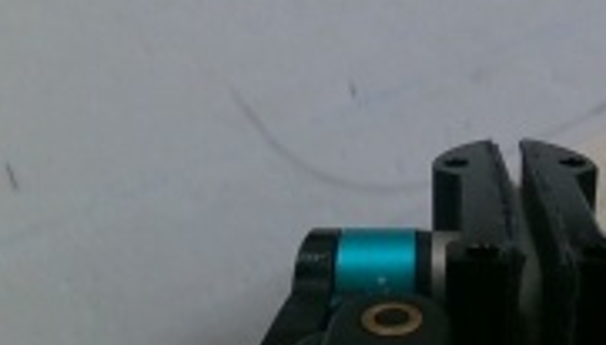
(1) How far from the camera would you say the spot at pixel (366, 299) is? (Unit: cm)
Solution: I'd estimate 7.5 cm.
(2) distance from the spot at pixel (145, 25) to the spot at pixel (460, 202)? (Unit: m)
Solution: Estimated: 0.095 m.
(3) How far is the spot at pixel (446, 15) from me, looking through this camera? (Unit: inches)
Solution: 6.8 in, roughly.
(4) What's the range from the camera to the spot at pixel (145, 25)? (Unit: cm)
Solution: Looks like 16.3 cm.
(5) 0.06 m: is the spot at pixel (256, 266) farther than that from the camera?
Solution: Yes.
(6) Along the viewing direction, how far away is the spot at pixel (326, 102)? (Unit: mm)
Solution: Approximately 153 mm.
